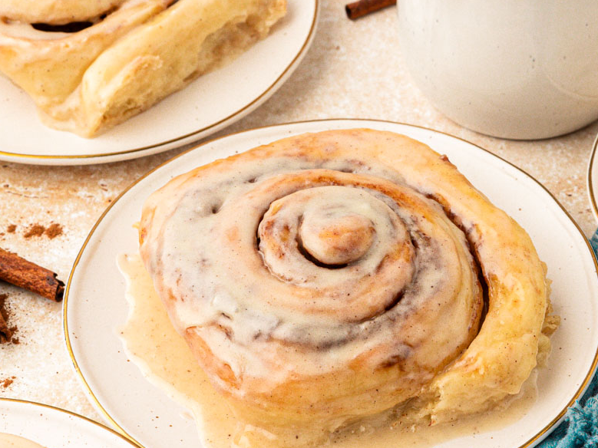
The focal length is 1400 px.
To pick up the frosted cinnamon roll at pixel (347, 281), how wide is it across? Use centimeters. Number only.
12.6
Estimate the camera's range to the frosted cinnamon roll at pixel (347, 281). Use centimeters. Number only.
41.2
